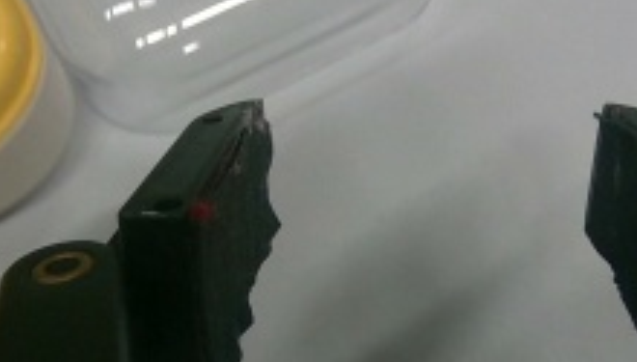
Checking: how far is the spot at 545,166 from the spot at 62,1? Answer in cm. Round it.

12

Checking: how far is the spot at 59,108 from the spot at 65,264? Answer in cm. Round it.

6

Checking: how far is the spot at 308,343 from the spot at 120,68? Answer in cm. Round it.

8

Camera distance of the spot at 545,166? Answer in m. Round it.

0.14

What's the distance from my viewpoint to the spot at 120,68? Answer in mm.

149

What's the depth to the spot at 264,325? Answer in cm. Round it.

13

